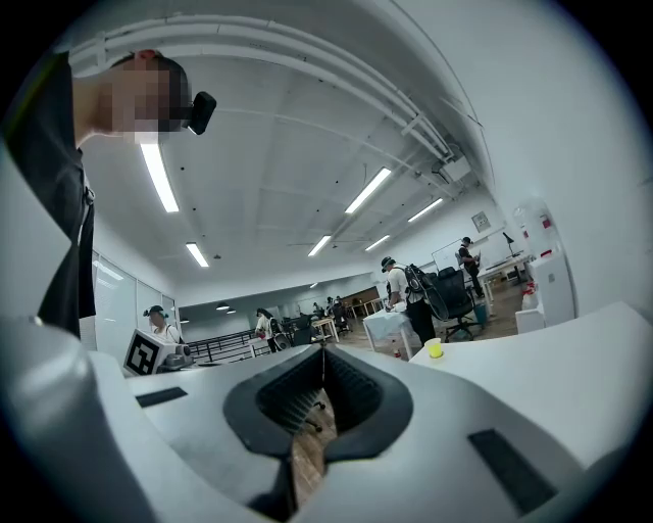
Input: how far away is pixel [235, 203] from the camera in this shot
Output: 2.94 m
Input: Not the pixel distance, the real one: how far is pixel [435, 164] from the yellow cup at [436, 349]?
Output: 3.67 m
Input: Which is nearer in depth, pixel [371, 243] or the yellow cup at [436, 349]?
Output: The yellow cup at [436, 349]
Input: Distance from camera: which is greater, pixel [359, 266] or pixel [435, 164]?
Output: Pixel [359, 266]
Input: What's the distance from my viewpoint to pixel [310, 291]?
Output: 5.91 m
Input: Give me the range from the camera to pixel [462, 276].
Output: 2.06 m
